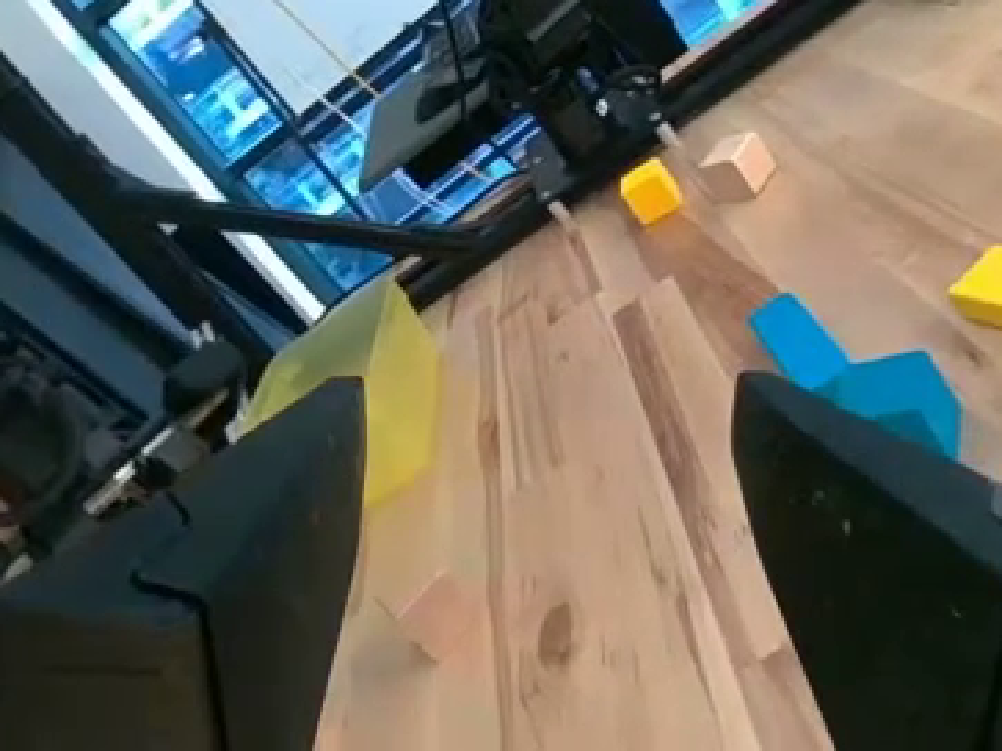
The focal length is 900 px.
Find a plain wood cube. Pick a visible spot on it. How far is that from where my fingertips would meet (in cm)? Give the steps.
Where the fingertips would meet: at (562, 411), depth: about 10.9 cm
Plain wood cube: at (738, 169), depth: about 55.1 cm
Ahead = object depth - fingertip depth = 55.1 - 10.9 = 44.2 cm
Right of the fingertips: about 15.1 cm
Down from the fingertips: about -7.3 cm
Straight-line distance = sqrt(ahead^2 + right^2 + down^2) = sqrt(44.2^2 + 15.1^2 + (-7.3)^2) = 47.3 cm
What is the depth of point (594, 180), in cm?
74.0
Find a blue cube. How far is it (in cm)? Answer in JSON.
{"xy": [890, 390], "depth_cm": 30.8}
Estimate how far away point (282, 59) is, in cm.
349.9
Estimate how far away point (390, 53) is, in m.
3.447
